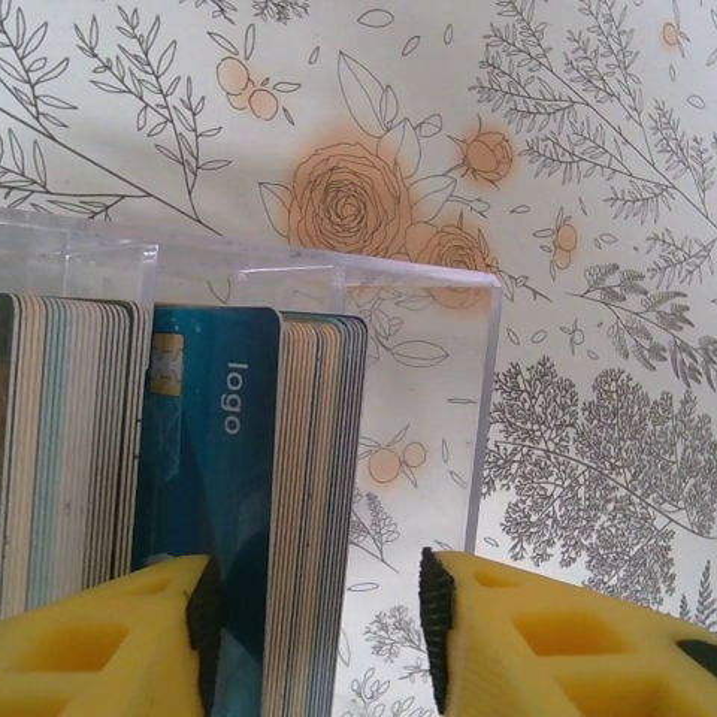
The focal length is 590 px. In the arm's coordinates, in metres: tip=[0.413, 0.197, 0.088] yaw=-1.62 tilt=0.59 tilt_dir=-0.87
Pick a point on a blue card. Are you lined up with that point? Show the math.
Blue card: at (206, 459)
Spot straight below the gripper: (296, 559)
Error right in the picture: about -0.014 m
Error up in the picture: about 0.019 m
Picture right, in the arm's axes = (cos(yaw), sin(yaw)) = (cos(-1.62), sin(-1.62)) = (-0.049, -0.999)
Picture up, in the arm's axes = (-sin(yaw), cos(yaw)) = (0.999, -0.049)
Move = error right * picture right + error up * picture up = -0.014 * (-0.049, -0.999) + 0.019 * (0.999, -0.049) = (0.020, 0.013) m
Target = tip + move = (0.413, 0.197) + (0.020, 0.013) = (0.433, 0.210) m
Length of the move = sqrt(0.020^2 + 0.013^2) = 0.024 m
Lined up (within 0.02 m)? 0.024 >= 0.02, so no
